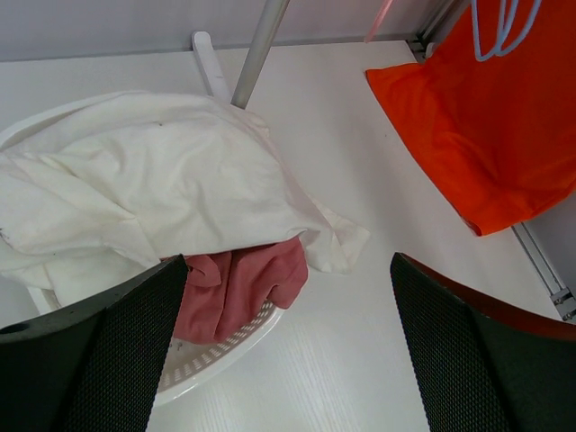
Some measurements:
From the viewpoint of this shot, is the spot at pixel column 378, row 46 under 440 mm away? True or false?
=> False.
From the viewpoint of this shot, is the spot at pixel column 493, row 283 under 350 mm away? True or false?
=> False.
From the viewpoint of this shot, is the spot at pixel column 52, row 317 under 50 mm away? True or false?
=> False.
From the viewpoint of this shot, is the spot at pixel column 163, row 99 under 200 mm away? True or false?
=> False.
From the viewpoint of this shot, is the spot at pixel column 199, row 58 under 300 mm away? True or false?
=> False.
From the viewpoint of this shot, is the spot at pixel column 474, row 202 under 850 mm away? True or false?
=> True.
